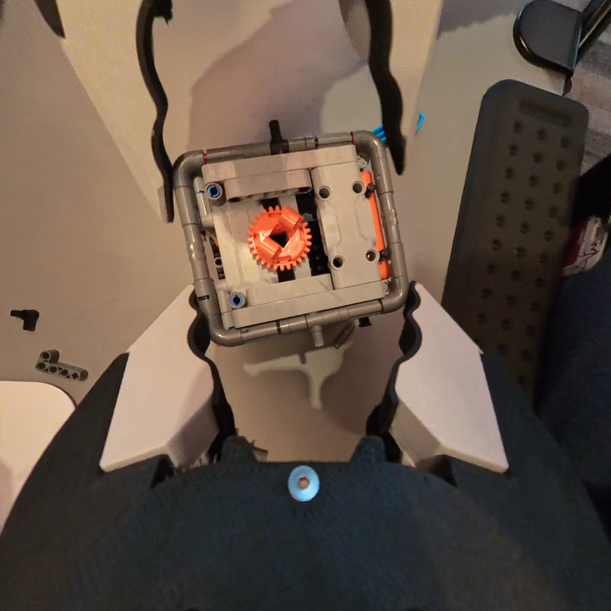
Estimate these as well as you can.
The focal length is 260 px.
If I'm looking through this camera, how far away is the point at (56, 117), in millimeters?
199 millimetres
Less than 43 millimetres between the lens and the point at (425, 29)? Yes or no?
no
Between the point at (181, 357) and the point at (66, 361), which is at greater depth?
the point at (66, 361)
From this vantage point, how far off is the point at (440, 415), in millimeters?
65 millimetres
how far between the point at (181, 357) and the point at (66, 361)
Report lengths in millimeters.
186 millimetres
